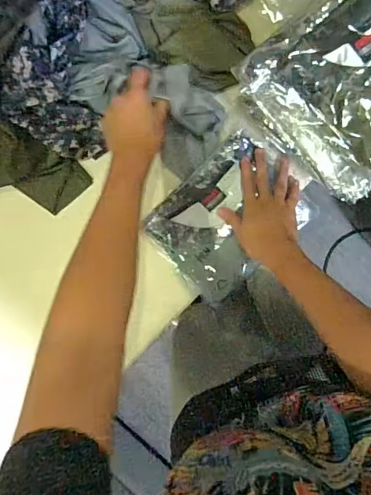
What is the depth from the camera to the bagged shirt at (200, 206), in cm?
69.6
